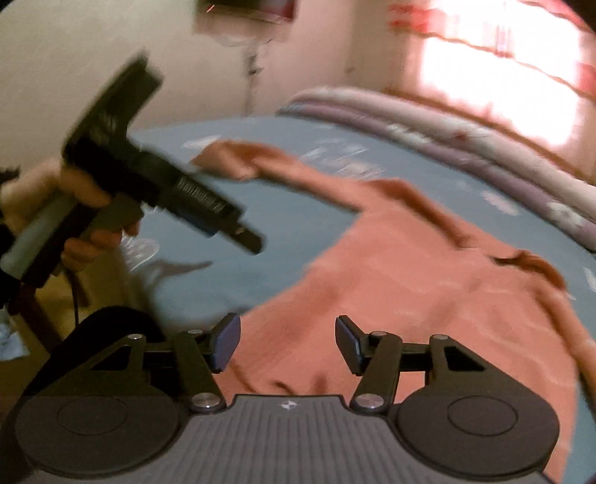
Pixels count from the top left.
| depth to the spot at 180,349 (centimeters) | 8.3 |
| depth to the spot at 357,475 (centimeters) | 3.6 |
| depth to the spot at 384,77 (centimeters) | 213.1 |
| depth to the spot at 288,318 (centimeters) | 25.9 |
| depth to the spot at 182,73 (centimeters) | 126.4 |
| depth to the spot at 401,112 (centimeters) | 96.9 |
